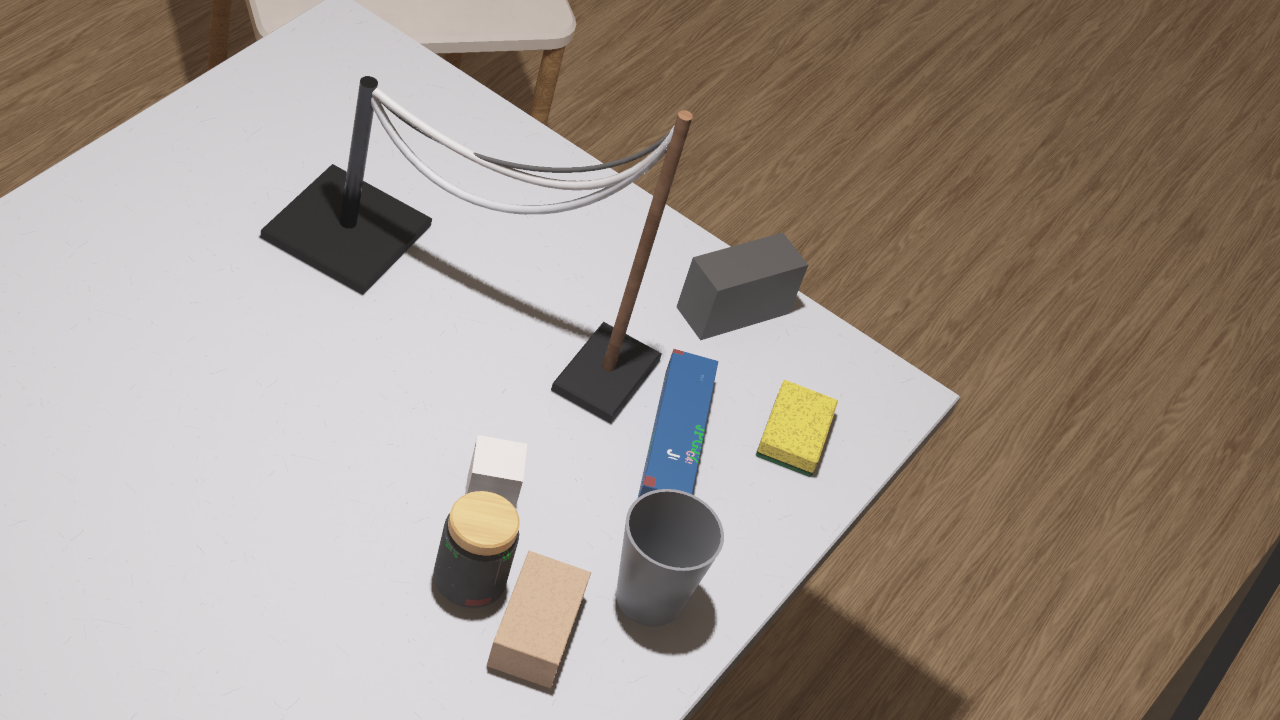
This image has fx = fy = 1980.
(1) Checking: how far is the box at pixel (x=679, y=423) from my camera right now?
Solution: From the lens, the box at pixel (x=679, y=423) is about 6.3 feet away.
(2) Checking: how far is point (x=520, y=95) from my camera right now?
Solution: From the lens, point (x=520, y=95) is about 10.8 feet away.
(3) Checking: how far is the cup at pixel (x=669, y=542) from my camera right now?
Solution: From the lens, the cup at pixel (x=669, y=542) is about 6.0 feet away.
(4) Checking: how far is the block at pixel (x=741, y=285) from my camera right now?
Solution: From the lens, the block at pixel (x=741, y=285) is about 6.6 feet away.
(5) Checking: how far is point (x=782, y=670) from my camera right now?
Solution: From the lens, point (x=782, y=670) is about 8.7 feet away.
(6) Checking: how far is point (x=606, y=69) from my camera right now?
Solution: From the lens, point (x=606, y=69) is about 11.2 feet away.
